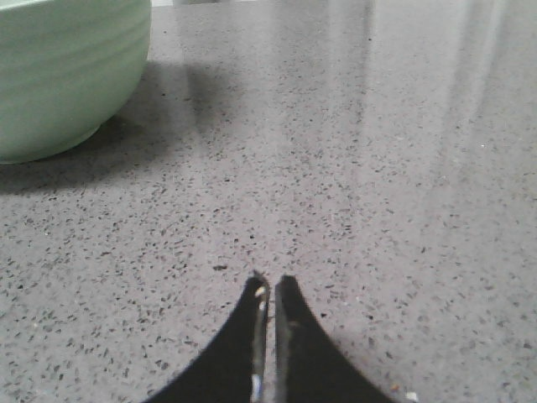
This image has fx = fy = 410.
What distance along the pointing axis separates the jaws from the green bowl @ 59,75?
110 mm
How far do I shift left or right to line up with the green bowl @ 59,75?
101 mm to the left
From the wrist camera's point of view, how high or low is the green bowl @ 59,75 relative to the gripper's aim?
53 mm up
